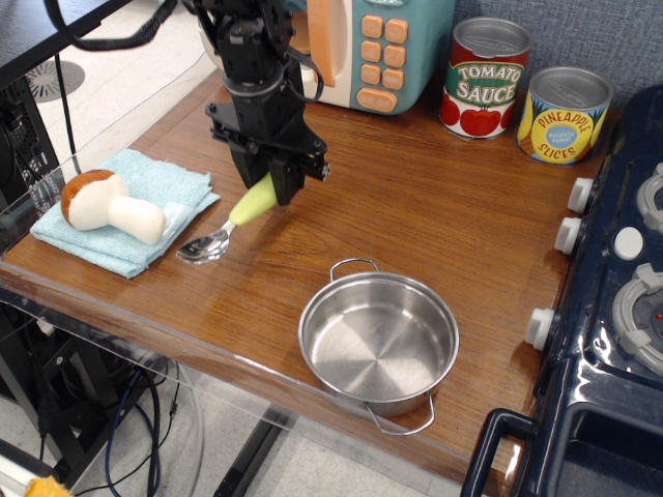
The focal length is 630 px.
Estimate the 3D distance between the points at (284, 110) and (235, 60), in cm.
5.5
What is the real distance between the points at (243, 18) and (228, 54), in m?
0.025
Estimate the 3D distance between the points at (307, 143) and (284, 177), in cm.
3.5
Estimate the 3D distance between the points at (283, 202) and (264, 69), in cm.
11.8
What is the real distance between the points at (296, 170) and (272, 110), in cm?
5.1
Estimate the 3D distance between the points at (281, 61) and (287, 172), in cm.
7.6
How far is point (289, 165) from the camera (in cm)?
44.3
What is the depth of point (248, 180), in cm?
48.6
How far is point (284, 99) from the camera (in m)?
0.429
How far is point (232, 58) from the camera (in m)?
0.390
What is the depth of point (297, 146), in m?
0.430
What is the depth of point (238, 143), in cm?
45.8
